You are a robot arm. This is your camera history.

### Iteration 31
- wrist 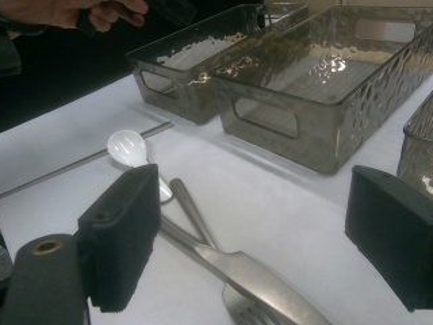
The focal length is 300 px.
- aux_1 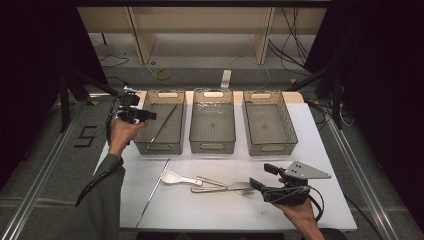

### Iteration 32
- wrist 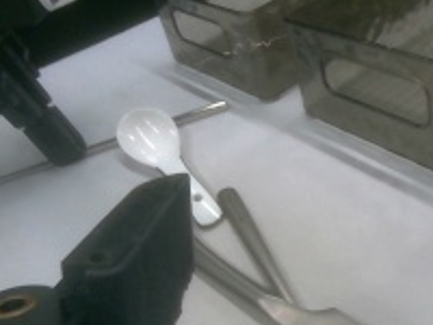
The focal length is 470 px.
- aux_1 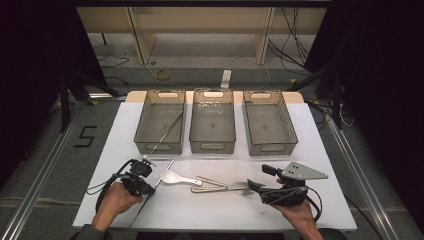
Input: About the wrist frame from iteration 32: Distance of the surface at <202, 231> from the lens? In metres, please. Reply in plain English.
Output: I'd estimate 0.289 m.
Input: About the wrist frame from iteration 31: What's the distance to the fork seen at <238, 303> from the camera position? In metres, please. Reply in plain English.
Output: I'd estimate 0.196 m.
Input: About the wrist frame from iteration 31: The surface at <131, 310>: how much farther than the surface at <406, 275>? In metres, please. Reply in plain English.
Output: 0.140 m, approximately.
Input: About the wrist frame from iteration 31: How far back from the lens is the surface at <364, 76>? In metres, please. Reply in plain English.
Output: Maybe 0.400 m.
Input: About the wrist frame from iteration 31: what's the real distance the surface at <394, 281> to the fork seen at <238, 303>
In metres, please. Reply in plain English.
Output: About 0.140 m apart.
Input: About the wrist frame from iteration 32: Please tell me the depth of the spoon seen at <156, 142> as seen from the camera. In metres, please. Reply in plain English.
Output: It's roughly 0.361 m from the lens.
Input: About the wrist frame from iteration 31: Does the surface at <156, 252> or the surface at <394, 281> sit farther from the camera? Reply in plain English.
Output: Looks like the surface at <156, 252>.
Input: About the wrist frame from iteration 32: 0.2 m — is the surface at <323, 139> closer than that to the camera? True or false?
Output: False.
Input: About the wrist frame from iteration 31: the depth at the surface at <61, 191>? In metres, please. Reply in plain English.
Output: About 0.338 m.
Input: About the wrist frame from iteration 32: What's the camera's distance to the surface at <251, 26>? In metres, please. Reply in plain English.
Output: Maybe 0.342 m.
